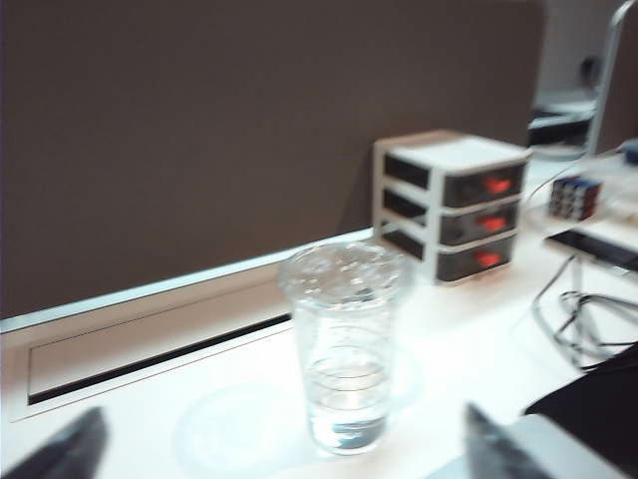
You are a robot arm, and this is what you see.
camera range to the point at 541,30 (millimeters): 707
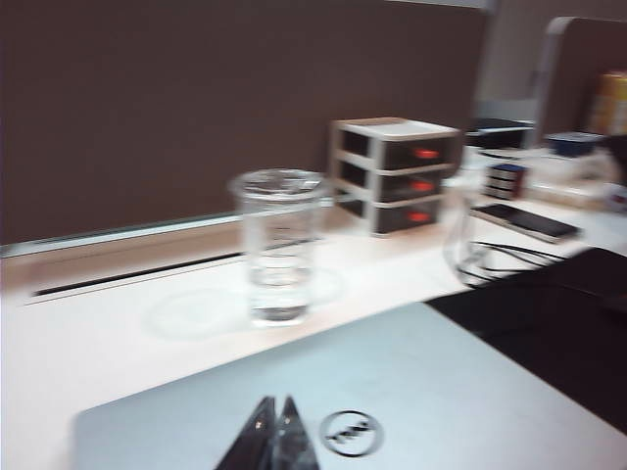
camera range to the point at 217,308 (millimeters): 483
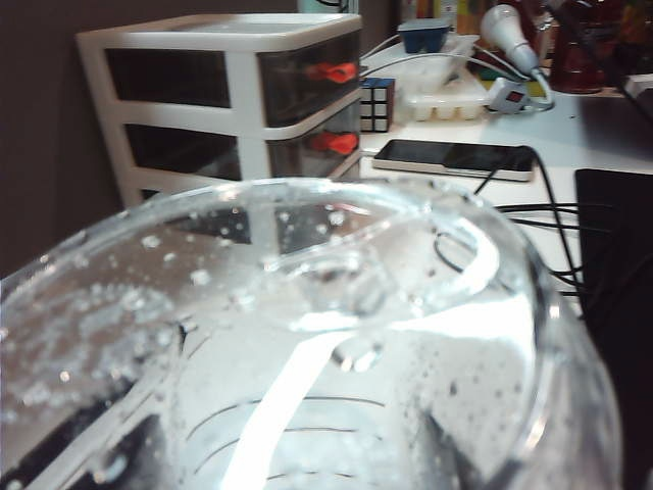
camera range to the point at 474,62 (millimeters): 719
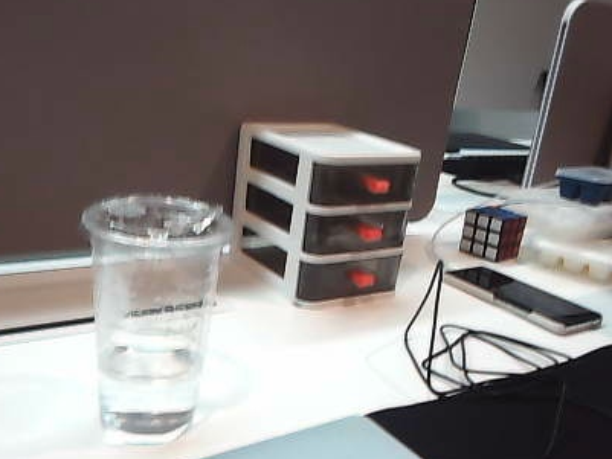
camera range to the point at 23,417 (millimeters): 451
